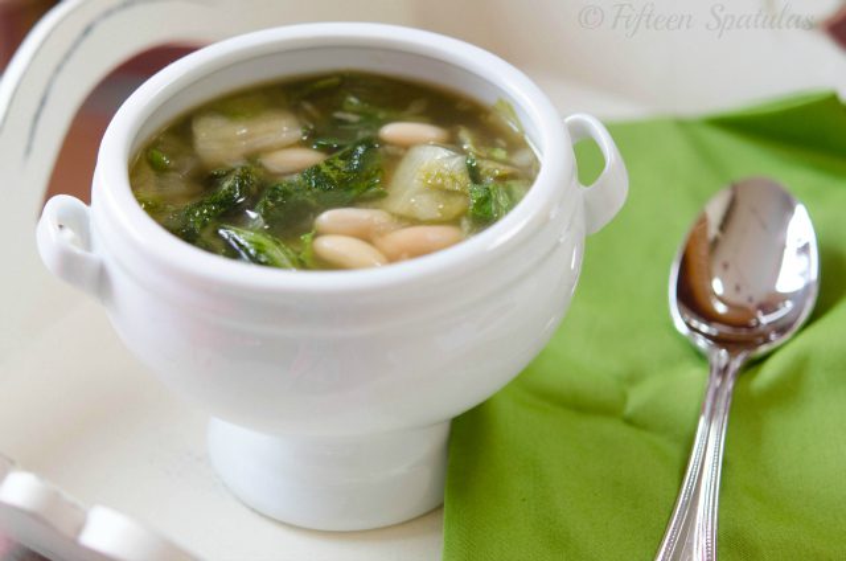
How long does the bowl pedestal base at (333, 474) measure from end to end? Answer: 2.3 in
Depth of the white ceramic soup bowl at (335, 338) from the viewer? Answer: 14.1 in
Looking at the white ceramic soup bowl at (335, 338), how wide is it? Answer: 4.7 in
